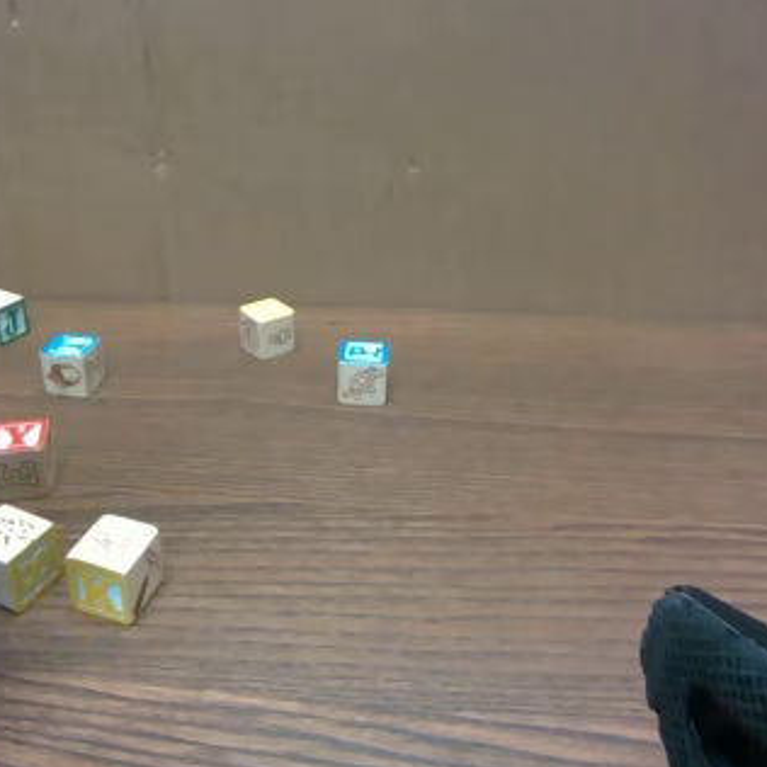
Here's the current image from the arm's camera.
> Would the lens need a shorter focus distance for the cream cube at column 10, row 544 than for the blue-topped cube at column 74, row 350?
yes
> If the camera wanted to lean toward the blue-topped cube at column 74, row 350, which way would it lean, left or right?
left
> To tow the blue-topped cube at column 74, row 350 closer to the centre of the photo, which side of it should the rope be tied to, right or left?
right
